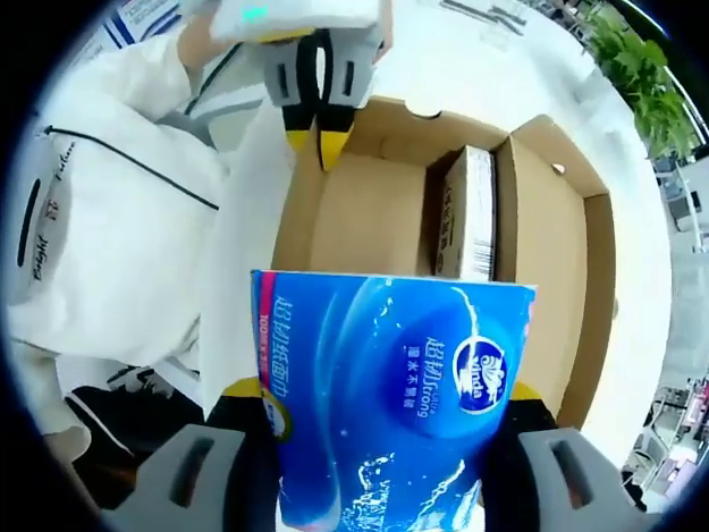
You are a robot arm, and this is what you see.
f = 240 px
Give me the range from the camera to the open box at (x=558, y=235). (in mm) -> 152
What is the distance between the camera and the blue tissue pack at (x=388, y=394)? (in mm) -> 58
What's the camera depth reading for the surface at (x=454, y=191)? (in mm) -> 193
What distance is the surface at (x=568, y=329) from the camera at? (in mm) -> 155
